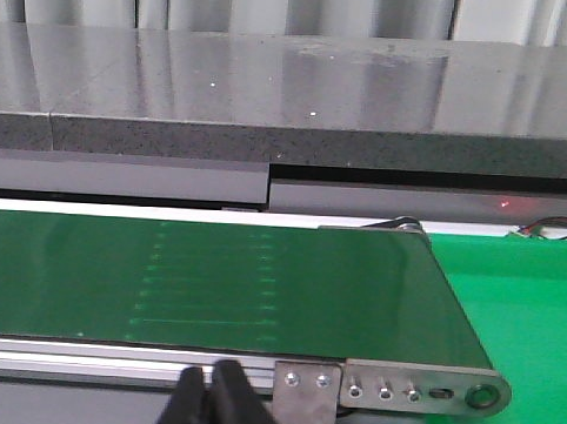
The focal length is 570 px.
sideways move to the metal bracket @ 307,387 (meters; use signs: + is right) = 0.049
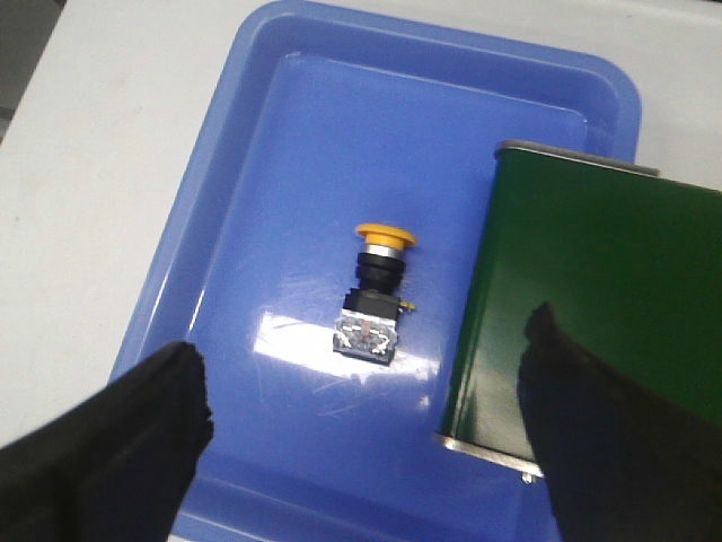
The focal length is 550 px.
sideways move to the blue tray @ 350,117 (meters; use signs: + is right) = -0.003
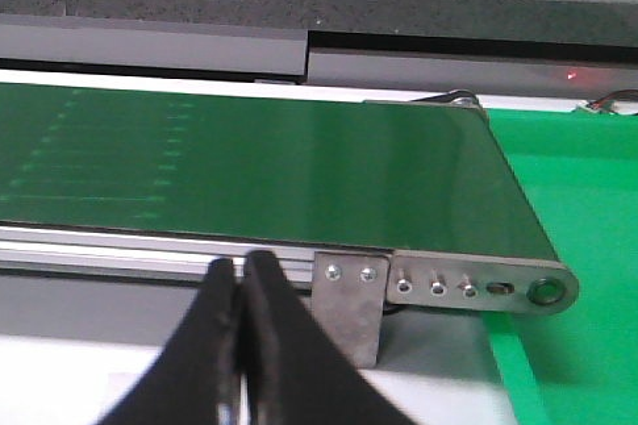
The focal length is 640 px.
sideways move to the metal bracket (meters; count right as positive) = 0.049
